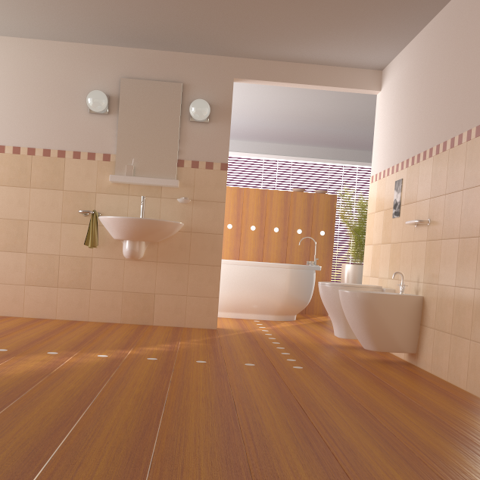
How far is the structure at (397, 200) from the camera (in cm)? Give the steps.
Edge pixels: (399, 179), (395, 218)
Actual size ≈ 28.7 cm
Size in the image = √((399 - 395)² + (218 - 179)²) = 39 px
Focal length ≈ 670 px
Depth = focal length · actual size / size in the image = 670 · 28.7 / 39 = 493.1 cm
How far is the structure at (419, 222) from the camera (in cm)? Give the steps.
Edge pixels: (405, 223), (430, 222)
Actual size ≈ 16.5 cm
Size in the image = √((430 - 405)² + (223 - 222)²) = 25 px
Depth = focal length · actual size / size in the image = 670 · 16.5 / 25 = 442.2 cm
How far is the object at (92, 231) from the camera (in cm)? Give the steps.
Edge pixels: (96, 212), (88, 247)
Actual size ≈ 29.0 cm
Size in the image = √((96 - 88)² + (247 - 212)²) = 36 px
Depth = focal length · actual size / size in the image = 670 · 29.0 / 36 = 539.7 cm
